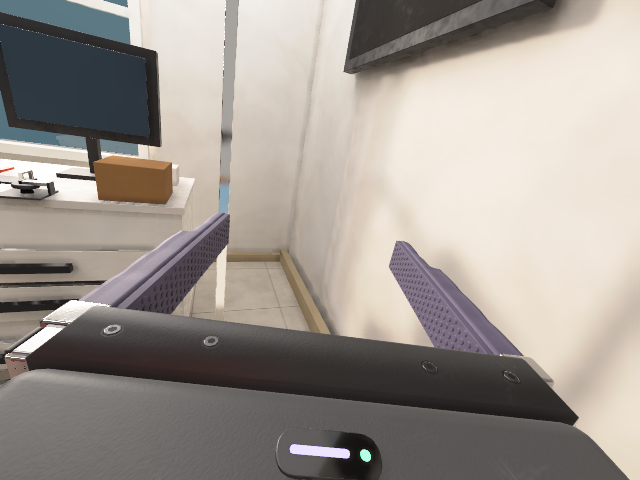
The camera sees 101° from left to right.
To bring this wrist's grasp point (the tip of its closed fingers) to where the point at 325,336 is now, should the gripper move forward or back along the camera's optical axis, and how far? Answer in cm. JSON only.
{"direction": "back", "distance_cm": 13.1}

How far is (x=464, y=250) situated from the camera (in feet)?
2.710

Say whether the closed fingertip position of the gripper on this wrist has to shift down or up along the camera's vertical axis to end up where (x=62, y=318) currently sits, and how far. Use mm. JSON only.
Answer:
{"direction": "down", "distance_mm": 22}

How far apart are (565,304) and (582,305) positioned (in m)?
0.029

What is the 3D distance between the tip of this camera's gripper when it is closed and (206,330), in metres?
0.141

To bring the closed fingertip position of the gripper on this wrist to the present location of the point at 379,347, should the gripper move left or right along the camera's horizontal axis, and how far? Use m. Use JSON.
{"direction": "right", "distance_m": 0.023}

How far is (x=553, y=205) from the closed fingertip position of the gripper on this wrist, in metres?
0.684

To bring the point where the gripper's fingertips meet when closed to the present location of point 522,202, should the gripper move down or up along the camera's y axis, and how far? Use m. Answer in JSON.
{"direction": "up", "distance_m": 0.097}

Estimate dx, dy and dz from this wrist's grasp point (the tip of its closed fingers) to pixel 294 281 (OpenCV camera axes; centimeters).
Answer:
(-20.4, 34.1, 197.4)

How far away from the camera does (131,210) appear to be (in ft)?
3.315

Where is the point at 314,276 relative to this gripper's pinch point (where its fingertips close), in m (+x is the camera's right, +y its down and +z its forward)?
(-0.037, 0.280, 1.829)

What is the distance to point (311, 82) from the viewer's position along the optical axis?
2189 mm

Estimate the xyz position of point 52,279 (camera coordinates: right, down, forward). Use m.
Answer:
(-1.012, 0.149, 1.001)

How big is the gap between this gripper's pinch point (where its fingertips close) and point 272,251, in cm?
251.7

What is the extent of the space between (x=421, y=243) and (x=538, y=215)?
0.393 meters

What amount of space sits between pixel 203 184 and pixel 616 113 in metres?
2.316

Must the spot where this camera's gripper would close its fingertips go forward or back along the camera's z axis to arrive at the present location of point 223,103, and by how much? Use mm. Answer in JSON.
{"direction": "forward", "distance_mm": 508}

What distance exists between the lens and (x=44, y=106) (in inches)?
42.84

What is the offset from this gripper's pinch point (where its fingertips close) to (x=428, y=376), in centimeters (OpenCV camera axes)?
(3.4, 3.5, -13.9)

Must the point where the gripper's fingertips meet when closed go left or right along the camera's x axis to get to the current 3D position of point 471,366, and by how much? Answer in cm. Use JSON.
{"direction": "right", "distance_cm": 4.9}
